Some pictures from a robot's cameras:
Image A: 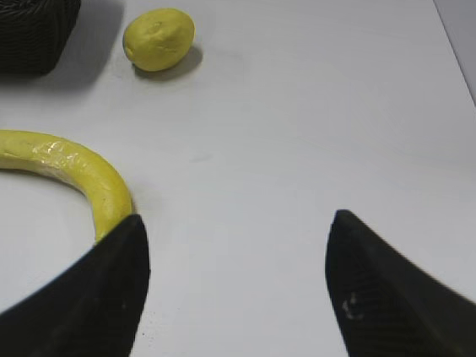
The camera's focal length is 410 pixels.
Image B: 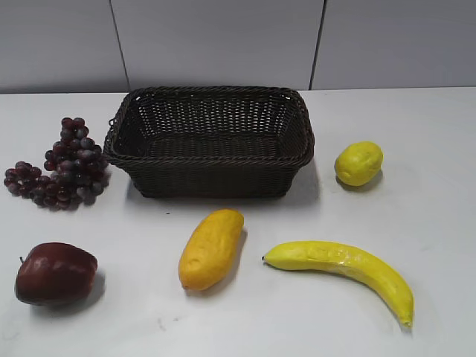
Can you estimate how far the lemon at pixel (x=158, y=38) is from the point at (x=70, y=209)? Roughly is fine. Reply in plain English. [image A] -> It's about 21 cm.
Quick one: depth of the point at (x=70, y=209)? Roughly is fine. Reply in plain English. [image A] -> Roughly 39 cm.
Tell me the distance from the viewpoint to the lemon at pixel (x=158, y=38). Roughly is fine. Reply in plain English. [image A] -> Approximately 46 cm.
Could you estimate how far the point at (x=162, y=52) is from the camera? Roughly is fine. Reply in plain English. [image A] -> 47 cm from the camera.
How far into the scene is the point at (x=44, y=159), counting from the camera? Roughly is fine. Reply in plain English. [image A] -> I'd estimate 38 cm.
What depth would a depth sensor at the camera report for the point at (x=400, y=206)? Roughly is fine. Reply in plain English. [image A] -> It's 40 cm away.
